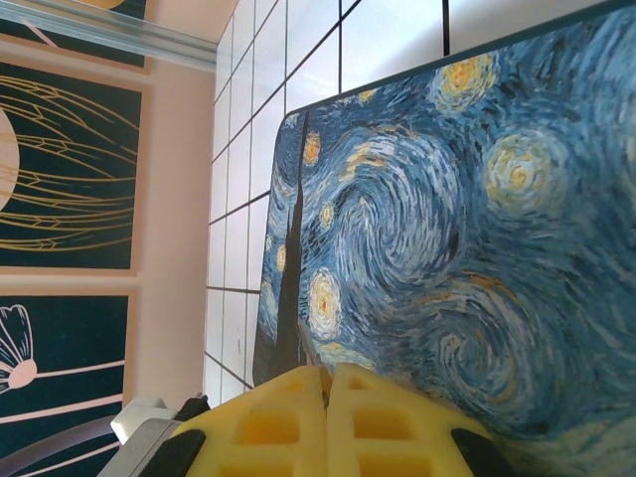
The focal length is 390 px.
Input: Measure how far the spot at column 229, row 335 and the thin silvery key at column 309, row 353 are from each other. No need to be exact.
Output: about 39 centimetres
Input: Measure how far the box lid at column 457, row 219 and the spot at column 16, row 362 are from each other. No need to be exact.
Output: about 69 centimetres
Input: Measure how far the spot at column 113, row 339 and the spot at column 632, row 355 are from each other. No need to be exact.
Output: about 69 centimetres
